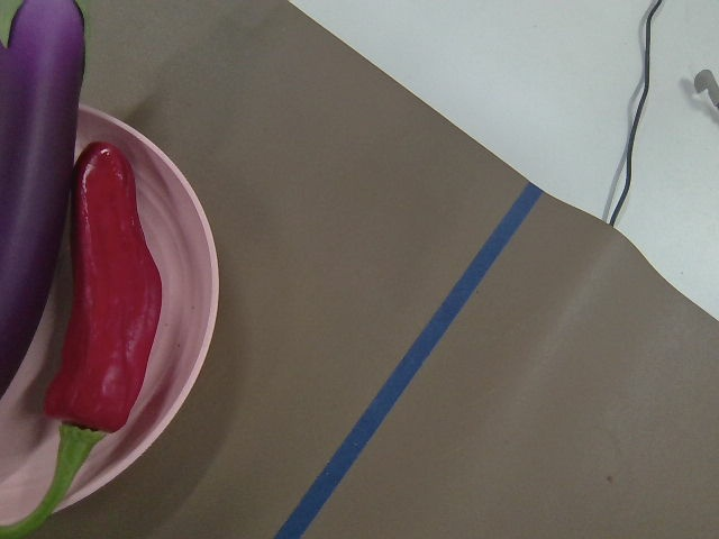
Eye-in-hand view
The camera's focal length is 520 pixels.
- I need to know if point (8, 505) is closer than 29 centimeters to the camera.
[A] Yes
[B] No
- [A]
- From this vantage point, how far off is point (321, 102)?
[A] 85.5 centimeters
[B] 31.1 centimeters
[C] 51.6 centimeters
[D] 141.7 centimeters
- [B]
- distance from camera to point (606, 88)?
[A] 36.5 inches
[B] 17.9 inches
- [B]
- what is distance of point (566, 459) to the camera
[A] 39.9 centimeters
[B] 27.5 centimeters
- [B]
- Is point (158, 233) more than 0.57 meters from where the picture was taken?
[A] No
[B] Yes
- [A]
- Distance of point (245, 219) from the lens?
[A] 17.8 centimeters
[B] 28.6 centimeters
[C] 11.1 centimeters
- [B]
